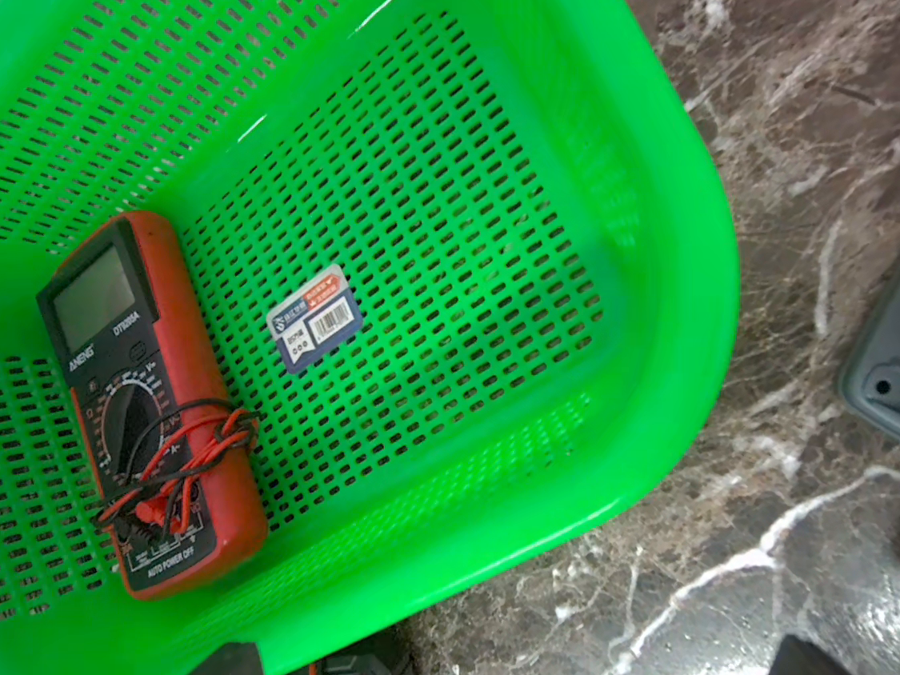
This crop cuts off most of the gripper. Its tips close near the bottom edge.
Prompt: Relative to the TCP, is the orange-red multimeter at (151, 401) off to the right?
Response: Nope

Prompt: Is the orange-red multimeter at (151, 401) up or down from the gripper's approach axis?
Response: Down

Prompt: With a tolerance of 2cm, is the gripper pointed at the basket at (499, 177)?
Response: Nope

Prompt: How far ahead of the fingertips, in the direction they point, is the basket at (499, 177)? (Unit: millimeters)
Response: 194mm

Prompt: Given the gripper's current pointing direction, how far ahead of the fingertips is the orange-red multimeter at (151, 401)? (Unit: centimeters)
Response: 17.6cm

